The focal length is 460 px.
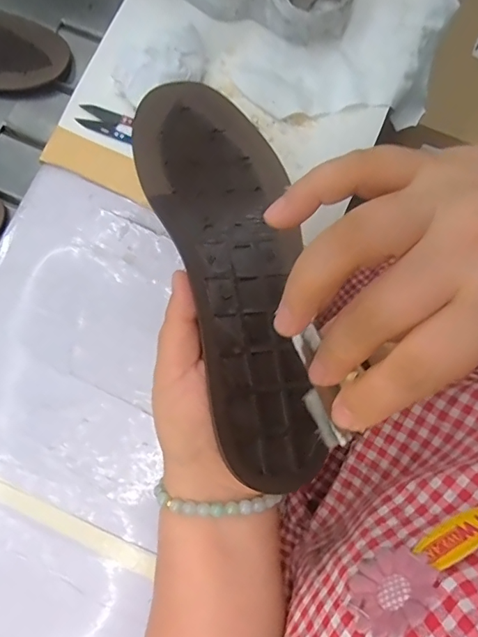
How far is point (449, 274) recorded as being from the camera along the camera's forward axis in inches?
6.08

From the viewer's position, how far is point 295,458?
23.8cm

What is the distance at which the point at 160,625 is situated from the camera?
241 mm

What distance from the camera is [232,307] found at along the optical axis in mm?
250

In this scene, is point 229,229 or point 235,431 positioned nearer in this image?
point 235,431

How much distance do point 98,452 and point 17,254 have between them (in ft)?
0.593

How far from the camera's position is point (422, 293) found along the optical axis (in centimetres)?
15.8

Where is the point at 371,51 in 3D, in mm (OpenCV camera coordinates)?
(116, -235, 408)

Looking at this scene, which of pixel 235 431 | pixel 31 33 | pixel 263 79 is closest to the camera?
pixel 235 431

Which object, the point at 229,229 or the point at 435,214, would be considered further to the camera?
the point at 229,229

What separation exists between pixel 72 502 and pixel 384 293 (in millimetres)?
294

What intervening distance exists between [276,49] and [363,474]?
1.168ft

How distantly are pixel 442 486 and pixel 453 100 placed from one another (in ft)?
2.687

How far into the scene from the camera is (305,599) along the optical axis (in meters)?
0.229

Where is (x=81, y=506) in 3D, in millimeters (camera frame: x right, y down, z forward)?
(-118, 141, 348)

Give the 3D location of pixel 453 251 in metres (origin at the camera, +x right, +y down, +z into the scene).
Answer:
(0.071, -0.022, 0.155)

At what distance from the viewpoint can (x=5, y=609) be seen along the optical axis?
0.339 meters

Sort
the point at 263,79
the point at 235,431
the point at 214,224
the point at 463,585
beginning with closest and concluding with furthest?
the point at 463,585 < the point at 235,431 < the point at 214,224 < the point at 263,79

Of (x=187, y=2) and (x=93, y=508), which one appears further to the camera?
(x=187, y=2)

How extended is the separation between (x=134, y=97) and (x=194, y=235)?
19.2 cm

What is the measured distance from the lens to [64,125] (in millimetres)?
397

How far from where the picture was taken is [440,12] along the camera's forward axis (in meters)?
0.410

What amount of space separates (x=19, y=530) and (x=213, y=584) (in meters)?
0.191
